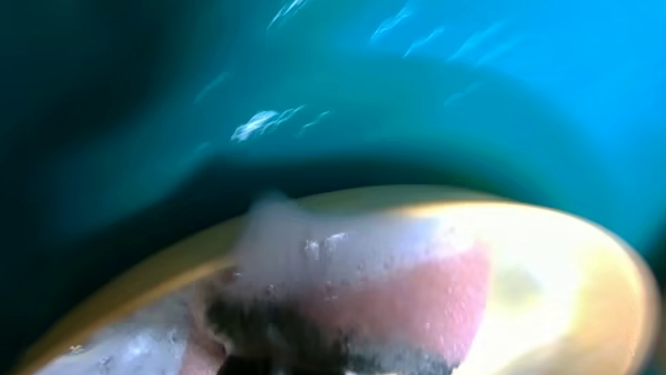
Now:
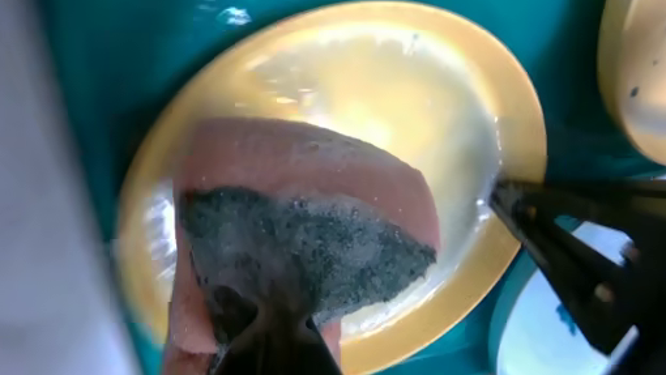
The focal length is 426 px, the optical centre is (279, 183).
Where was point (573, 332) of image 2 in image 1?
out of view
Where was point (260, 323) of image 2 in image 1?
on the gripper
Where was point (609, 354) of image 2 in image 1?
out of view
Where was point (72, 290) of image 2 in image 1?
out of view
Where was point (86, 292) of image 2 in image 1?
out of view
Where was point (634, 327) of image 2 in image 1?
out of view
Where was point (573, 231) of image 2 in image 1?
out of view
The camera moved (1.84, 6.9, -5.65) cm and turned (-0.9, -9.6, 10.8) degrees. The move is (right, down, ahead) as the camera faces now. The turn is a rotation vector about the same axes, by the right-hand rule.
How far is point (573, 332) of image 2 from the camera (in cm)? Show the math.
In image 1: out of view, so can't triangulate
Estimated depth ~ 27.0 cm
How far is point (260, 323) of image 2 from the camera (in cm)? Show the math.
In image 1: it moves with the camera, so can't triangulate
Estimated depth ~ 8.5 cm
